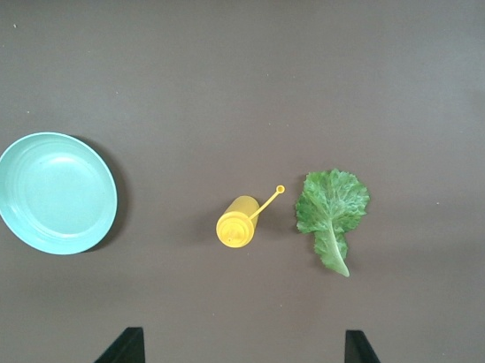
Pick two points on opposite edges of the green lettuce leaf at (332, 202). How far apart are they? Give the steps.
Physical size ~ 13.8 cm
Edges: (318, 254), (341, 171)
Size in the image = sqrt((341 - 318)**2 + (254 - 171)**2) = 86 px
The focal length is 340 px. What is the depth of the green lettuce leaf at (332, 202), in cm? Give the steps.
Depth = focal length * physical size / size in the image = 340 * 13.8 / 86 = 54.6 cm
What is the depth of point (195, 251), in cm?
58.4
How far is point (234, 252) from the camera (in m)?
0.58
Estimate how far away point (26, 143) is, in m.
0.53
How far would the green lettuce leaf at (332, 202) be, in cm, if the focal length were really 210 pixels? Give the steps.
Depth = focal length * physical size / size in the image = 210 * 13.8 / 86 = 33.7 cm
